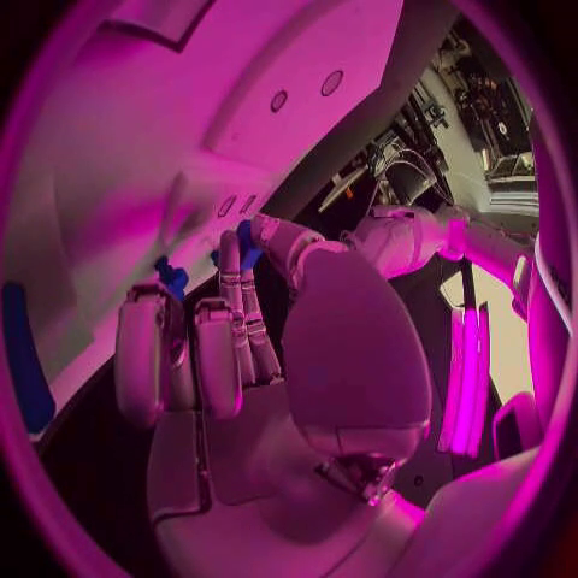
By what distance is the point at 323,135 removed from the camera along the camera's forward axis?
0.17m

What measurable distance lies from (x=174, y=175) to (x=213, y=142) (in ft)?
0.09

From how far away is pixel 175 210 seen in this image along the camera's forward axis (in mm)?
84

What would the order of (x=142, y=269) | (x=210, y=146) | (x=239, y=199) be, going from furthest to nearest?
(x=239, y=199) → (x=142, y=269) → (x=210, y=146)

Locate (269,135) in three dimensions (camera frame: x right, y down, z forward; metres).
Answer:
(-0.011, -0.088, 0.096)

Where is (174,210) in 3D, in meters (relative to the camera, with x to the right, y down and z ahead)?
(-0.070, -0.040, 0.084)

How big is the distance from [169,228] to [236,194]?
66 mm

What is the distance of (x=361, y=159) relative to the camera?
45.39 inches

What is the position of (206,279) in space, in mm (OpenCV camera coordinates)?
(-154, -14, 300)

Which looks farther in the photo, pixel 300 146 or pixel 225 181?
pixel 300 146

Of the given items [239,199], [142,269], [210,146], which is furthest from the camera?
[239,199]

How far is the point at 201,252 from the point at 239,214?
0.202 feet

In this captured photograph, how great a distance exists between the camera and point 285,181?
22.4 cm

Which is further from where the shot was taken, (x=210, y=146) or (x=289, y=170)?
(x=289, y=170)

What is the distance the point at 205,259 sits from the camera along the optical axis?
0.705 feet

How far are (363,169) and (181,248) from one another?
1522 millimetres

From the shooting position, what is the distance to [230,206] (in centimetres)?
14.2

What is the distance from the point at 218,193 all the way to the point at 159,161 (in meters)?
0.06

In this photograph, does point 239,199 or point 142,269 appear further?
point 239,199

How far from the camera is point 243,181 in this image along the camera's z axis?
0.13 meters

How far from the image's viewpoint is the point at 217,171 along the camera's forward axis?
0.09 m

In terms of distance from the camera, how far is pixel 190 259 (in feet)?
0.57

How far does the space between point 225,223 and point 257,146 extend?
0.279ft
